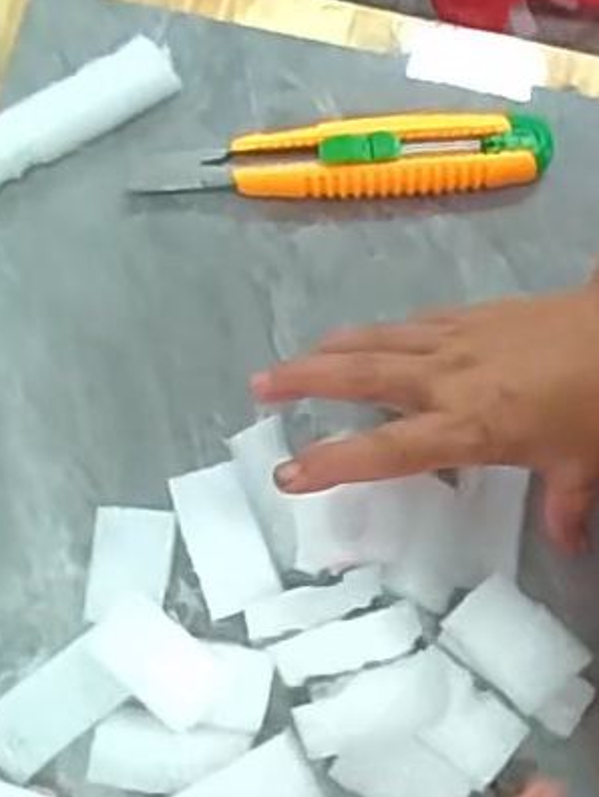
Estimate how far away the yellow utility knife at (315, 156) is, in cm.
49.9
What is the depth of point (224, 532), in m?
0.444
